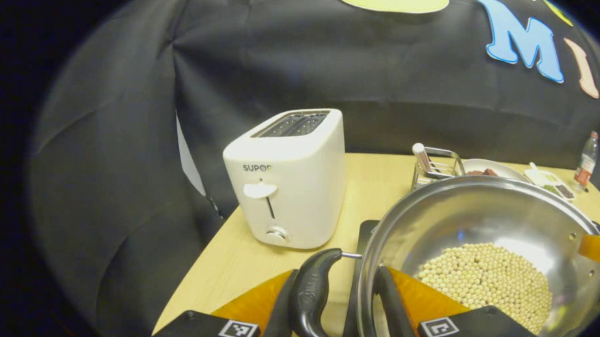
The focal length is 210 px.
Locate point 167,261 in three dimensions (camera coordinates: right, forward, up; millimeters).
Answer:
(-422, 479, -302)

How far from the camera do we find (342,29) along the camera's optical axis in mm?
405

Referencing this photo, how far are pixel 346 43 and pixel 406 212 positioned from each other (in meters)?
0.480

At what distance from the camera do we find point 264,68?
50.5cm

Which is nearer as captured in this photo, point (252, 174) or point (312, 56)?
point (252, 174)

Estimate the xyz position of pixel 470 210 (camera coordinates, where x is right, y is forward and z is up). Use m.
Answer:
(0.195, 0.178, -0.053)

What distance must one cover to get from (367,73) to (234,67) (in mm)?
364

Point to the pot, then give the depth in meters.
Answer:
(479, 218), 0.176 meters

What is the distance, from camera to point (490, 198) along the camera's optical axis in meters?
0.167

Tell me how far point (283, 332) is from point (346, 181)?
38.5 cm

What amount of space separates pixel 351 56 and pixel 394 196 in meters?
0.396

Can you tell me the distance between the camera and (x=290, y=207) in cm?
24.8

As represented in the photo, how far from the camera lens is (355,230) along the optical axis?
12.54 inches

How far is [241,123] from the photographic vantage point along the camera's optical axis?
2.003ft

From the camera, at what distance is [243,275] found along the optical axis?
10.06 inches

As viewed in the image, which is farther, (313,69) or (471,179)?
(313,69)

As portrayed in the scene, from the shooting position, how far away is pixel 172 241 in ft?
1.710

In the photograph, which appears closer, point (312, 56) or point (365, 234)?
point (365, 234)
